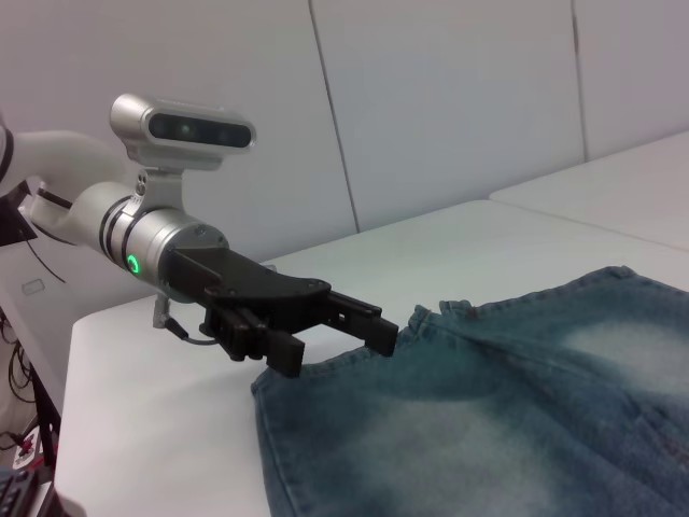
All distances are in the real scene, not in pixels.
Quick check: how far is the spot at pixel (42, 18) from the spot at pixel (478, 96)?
593mm.

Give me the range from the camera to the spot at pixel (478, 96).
981mm.

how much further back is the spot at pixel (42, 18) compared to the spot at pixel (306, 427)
298mm.

